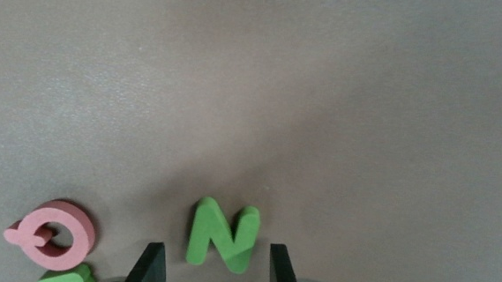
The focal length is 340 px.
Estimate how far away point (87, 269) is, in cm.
16.9
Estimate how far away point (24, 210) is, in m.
0.16
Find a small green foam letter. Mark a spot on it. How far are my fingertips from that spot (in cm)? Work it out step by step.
Where the fingertips would meet: pixel (216, 273), depth ~ 16.4 cm
Small green foam letter: pixel (210, 226), depth ~ 15.6 cm
Forward = object depth - fingertip depth = 15.6 - 16.4 = -0.8 cm
Right of the fingertips ~ -0.2 cm
Down from the fingertips ~ -2.5 cm
Straight-line distance = sqrt(forward**2 + right**2 + down**2) = sqrt((-0.8)**2 + (-0.2)**2 + (-2.5)**2) = 2.6 cm
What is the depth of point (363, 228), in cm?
16.7
